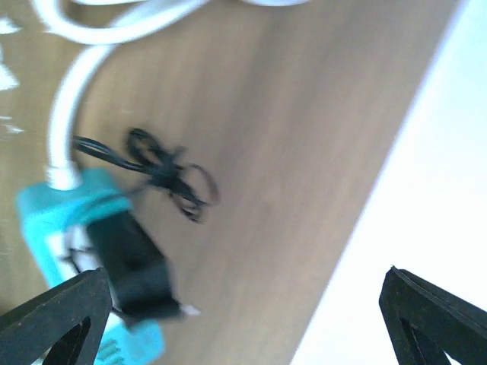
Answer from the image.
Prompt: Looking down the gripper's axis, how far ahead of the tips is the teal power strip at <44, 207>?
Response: 0.05 m

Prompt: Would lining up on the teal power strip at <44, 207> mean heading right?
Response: no

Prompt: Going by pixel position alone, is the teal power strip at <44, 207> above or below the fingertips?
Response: above

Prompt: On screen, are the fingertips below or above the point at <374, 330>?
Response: above

